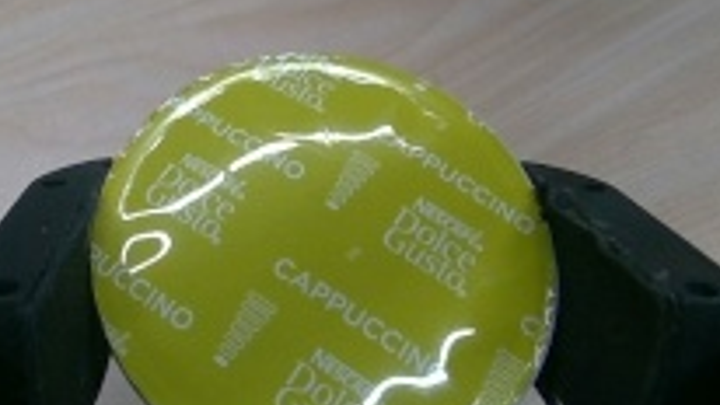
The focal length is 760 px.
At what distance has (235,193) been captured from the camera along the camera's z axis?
0.277 feet

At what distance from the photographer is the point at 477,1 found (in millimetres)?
203

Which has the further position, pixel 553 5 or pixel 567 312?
pixel 553 5

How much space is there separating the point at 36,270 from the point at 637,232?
0.204 ft

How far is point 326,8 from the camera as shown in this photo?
0.196 m

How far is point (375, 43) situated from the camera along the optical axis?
0.629ft

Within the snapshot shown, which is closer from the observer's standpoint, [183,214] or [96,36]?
[183,214]

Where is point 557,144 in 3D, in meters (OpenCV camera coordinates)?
(0.045, -0.014, 0.184)

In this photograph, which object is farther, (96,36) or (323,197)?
(96,36)

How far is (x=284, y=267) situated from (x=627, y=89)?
138mm

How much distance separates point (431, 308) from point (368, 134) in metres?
0.021

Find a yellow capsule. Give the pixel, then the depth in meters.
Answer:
[323,267], 0.082 meters

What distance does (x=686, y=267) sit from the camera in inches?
3.10

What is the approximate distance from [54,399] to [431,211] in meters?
0.045

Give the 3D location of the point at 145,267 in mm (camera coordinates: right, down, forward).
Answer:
(-24, 7, 81)

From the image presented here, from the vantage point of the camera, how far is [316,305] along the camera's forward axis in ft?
0.266

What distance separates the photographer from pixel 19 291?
0.067 meters

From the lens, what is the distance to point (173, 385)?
78mm
